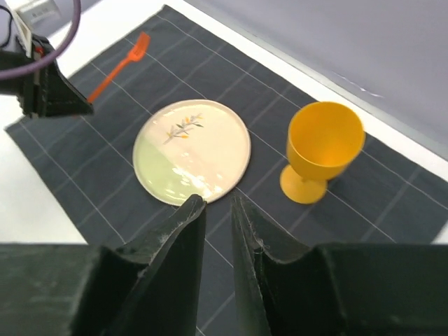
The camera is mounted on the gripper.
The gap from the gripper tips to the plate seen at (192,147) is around 356mm.
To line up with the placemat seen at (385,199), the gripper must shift right.
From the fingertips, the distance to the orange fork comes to 392mm.
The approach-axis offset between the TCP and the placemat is 155mm.
